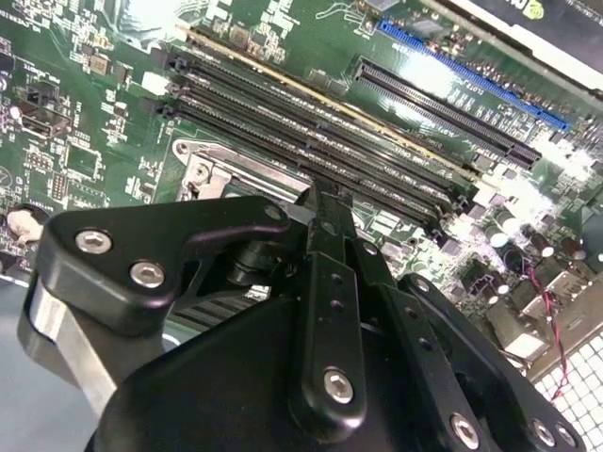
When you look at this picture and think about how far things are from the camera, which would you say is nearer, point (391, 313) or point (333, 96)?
Point (391, 313).
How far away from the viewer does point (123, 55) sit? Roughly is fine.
161 mm.
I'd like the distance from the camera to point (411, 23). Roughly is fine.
114 mm.
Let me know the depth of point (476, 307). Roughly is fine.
216 mm.
